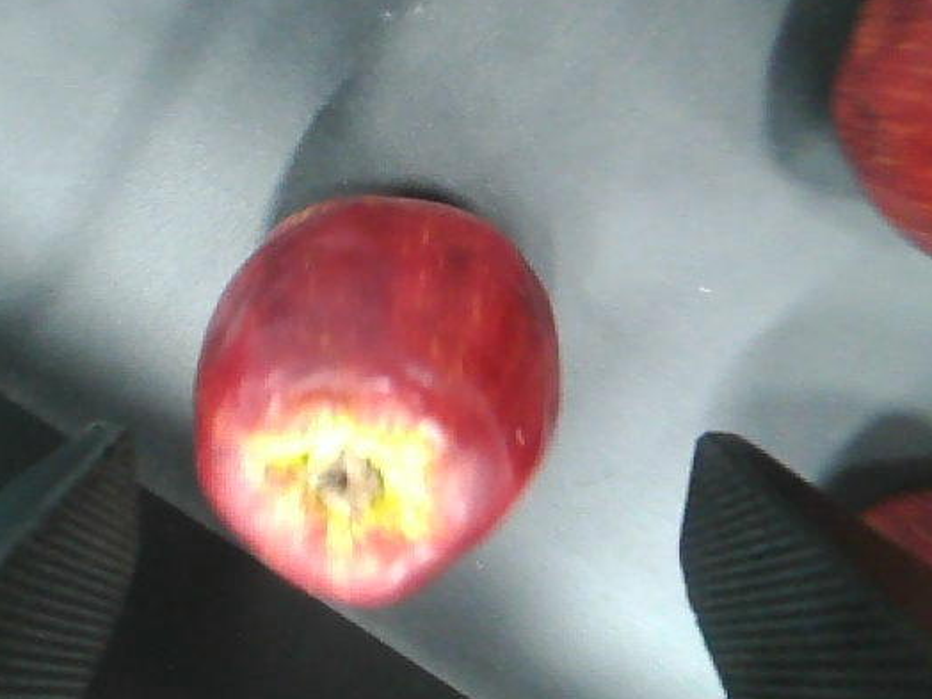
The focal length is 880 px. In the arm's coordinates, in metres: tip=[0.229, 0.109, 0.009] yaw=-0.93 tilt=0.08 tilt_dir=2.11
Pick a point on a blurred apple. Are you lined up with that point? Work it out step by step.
Blurred apple: at (379, 392)
Where the gripper would land: (440, 366)
Error right in the picture: about -0.010 m
Error up in the picture: about -0.004 m
Picture right, in the arm's axes = (cos(yaw), sin(yaw)) = (cos(-0.93), sin(-0.93)) = (0.598, -0.802)
Picture up, in the arm's axes = (-sin(yaw), cos(yaw)) = (0.802, 0.598)
Move = error right * picture right + error up * picture up = -0.010 * (0.598, -0.802) + (-0.004) * (0.802, 0.598) = (-0.009, 0.006) m
Target = tip + move = (0.229, 0.109) + (-0.009, 0.006) = (0.220, 0.115) m
Length of the move = sqrt((-0.009)^2 + 0.006^2) = 0.011 m
Lined up (within 0.02 m)? 0.011 < 0.02, so yes
